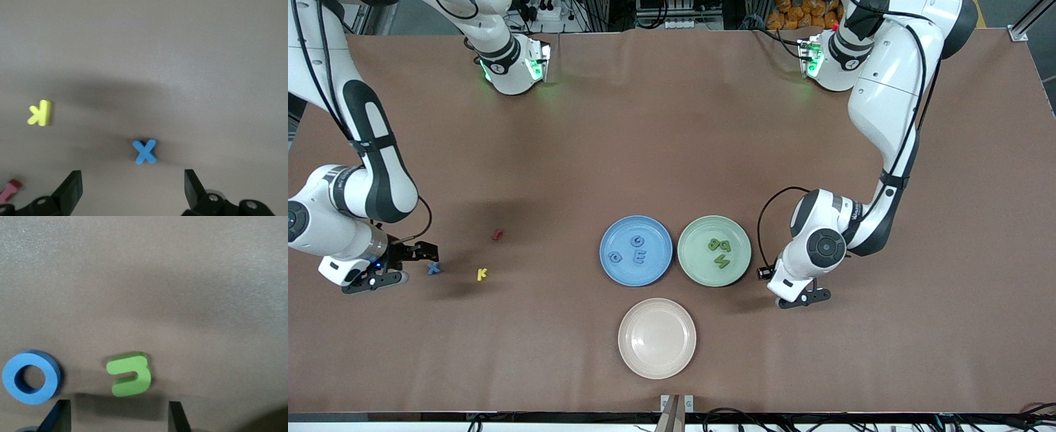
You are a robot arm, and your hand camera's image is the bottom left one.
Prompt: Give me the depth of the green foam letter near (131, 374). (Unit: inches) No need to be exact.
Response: 6 inches

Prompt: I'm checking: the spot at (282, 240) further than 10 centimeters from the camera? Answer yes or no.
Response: yes

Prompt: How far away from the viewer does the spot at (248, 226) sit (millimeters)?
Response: 143 millimeters

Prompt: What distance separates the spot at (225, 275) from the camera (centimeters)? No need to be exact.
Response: 15 centimeters

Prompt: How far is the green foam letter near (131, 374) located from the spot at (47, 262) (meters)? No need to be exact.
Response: 0.08 meters

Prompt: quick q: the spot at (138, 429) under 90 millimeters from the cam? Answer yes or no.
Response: no

